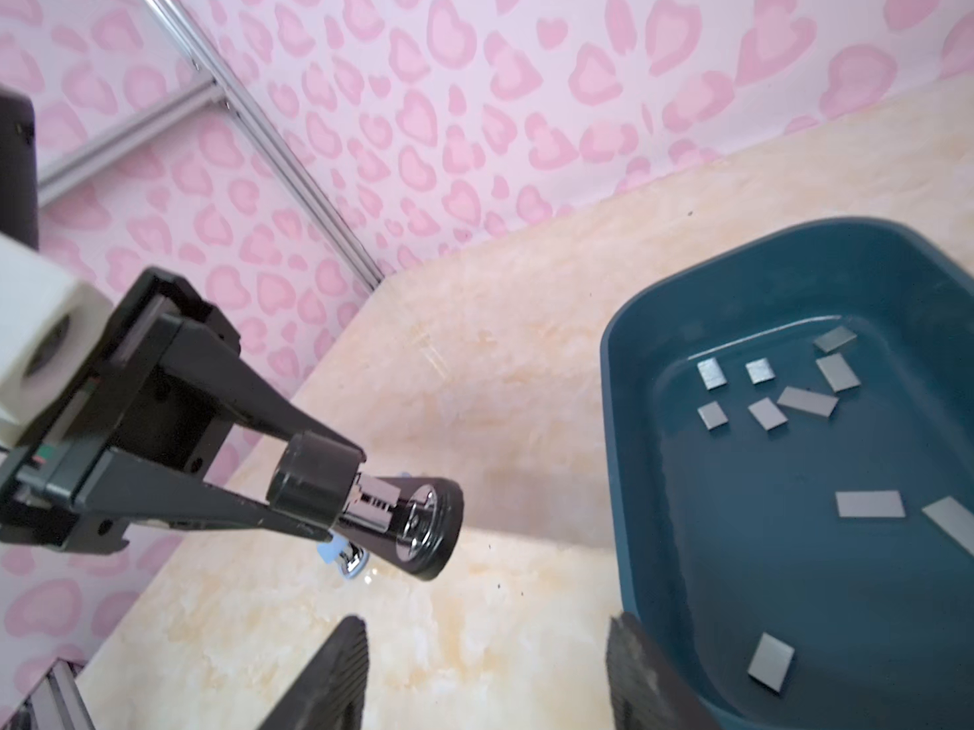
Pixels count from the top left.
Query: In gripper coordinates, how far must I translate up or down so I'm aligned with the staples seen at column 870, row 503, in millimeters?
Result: Down by 53 mm
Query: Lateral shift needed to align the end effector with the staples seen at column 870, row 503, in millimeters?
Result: Right by 184 mm
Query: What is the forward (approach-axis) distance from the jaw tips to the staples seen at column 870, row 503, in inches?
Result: 3.9 in
